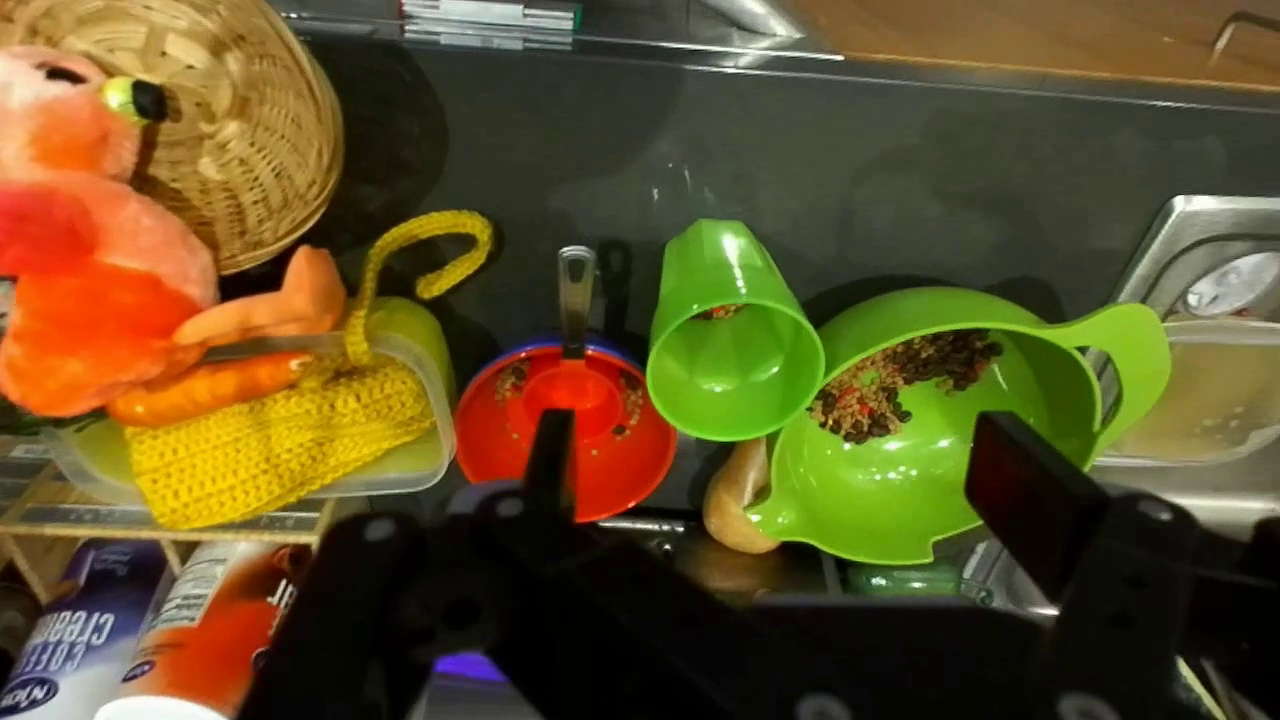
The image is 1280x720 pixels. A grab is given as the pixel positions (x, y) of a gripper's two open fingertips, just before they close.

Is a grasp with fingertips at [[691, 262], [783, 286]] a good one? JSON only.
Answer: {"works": false, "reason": "finger_hits_object"}

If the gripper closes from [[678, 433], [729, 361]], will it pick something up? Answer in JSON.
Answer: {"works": true}

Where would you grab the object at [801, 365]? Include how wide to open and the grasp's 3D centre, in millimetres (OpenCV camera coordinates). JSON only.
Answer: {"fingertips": [[632, 317], [813, 285]], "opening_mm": 90, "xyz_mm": [40, -29, 362]}

